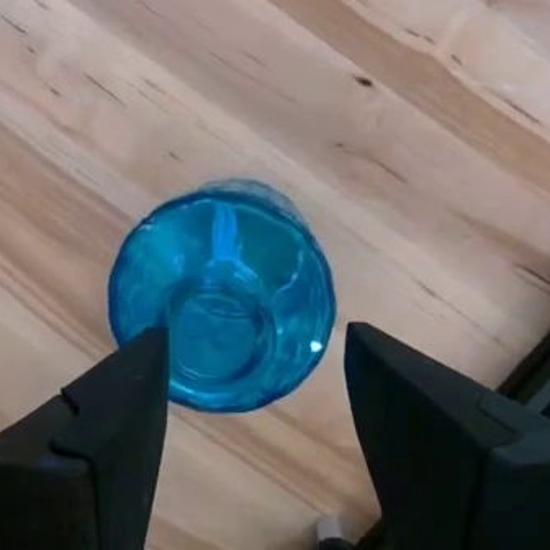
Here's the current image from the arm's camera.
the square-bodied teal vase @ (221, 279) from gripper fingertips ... 22 millimetres
